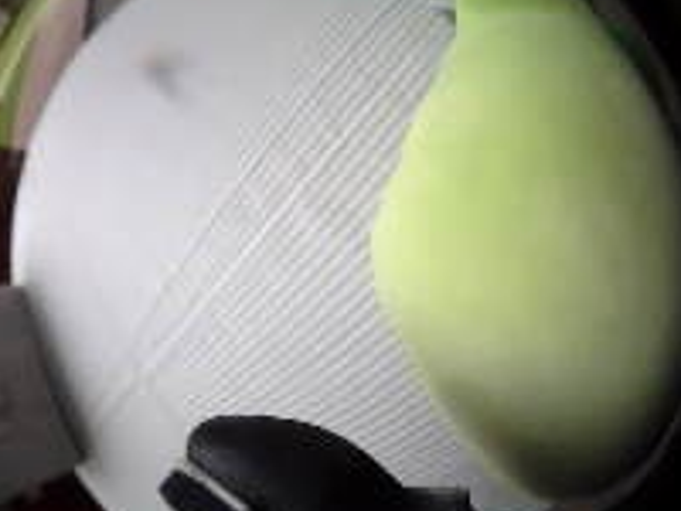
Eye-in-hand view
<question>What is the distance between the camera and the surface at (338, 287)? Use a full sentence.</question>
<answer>From where the picture was taken, the surface at (338, 287) is about 12.1 cm away.</answer>
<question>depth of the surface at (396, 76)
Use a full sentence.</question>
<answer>Along the camera's viewing axis, the surface at (396, 76) is 11.2 cm out.</answer>
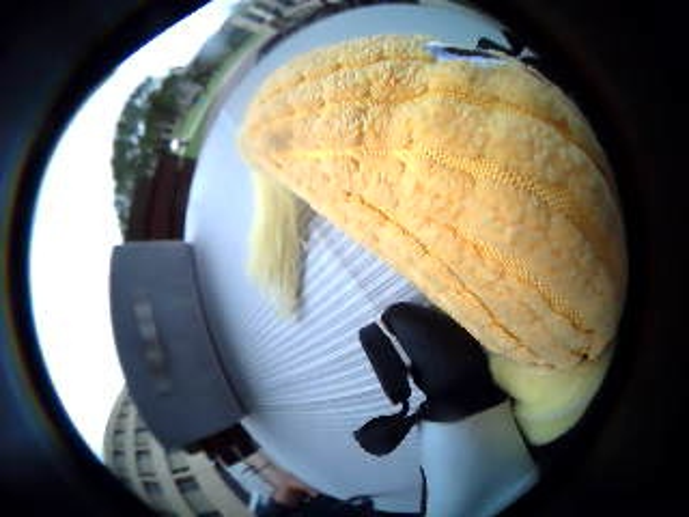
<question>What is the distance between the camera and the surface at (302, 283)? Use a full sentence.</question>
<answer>From where the picture was taken, the surface at (302, 283) is about 14.6 cm away.</answer>
